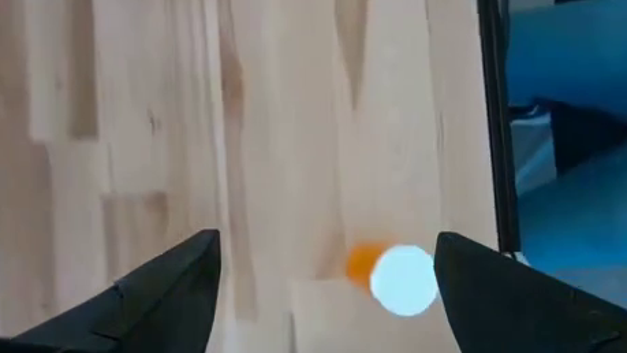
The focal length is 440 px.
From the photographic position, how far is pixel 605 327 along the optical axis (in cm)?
6.4

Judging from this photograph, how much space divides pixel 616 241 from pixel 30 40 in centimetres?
80.8

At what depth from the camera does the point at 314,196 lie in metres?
0.358

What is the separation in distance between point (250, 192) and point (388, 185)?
117 millimetres

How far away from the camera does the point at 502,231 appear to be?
405 mm

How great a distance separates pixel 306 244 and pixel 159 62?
0.180 m

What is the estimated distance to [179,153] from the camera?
1.081 feet

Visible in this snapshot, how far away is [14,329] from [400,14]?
38.4 cm

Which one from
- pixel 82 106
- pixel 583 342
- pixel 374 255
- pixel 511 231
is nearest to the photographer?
pixel 583 342

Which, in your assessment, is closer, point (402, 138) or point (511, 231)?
point (402, 138)

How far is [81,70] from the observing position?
1.025 ft

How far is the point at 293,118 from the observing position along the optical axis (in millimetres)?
356

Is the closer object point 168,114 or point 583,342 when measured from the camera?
point 583,342

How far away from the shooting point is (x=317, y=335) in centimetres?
35.3

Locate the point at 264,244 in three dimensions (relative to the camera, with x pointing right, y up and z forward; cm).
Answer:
(-3.9, -5.3, 34.4)

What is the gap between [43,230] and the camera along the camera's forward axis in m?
0.300

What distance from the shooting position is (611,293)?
122.7 centimetres

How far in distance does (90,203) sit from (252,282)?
0.132 metres

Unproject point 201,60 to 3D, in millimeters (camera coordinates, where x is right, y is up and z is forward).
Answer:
(-87, 89, 337)

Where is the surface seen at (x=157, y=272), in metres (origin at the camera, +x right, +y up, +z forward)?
(-0.028, -0.017, 0.078)

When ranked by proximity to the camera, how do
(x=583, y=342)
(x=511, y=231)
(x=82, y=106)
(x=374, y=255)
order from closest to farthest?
(x=583, y=342)
(x=82, y=106)
(x=374, y=255)
(x=511, y=231)

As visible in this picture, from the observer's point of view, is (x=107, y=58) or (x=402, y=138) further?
(x=402, y=138)
